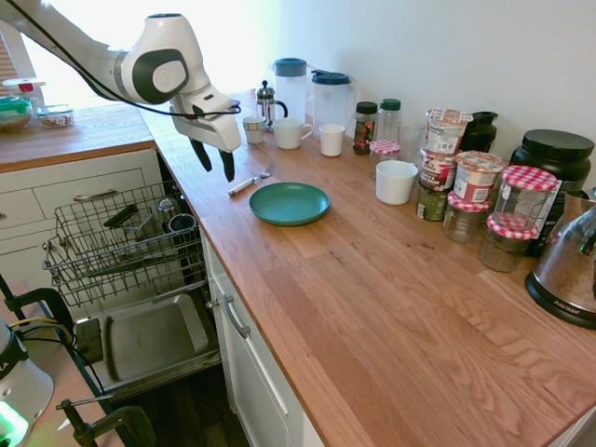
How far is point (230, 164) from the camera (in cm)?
80.9
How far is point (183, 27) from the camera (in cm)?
63.7
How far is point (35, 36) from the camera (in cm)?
53.9
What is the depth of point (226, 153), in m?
0.782
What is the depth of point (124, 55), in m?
0.600
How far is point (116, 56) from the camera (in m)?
0.610
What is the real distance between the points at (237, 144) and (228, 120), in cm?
5.2
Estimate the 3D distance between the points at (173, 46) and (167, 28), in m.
0.028
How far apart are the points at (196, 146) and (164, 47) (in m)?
0.259
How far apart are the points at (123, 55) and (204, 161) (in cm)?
30.5
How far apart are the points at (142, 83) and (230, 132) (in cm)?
18.3
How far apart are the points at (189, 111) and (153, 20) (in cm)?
16.1
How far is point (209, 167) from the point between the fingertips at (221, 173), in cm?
4.1
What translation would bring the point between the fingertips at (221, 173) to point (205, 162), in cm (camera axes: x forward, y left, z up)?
0.3, 3.9, 2.8
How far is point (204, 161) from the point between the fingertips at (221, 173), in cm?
5.0
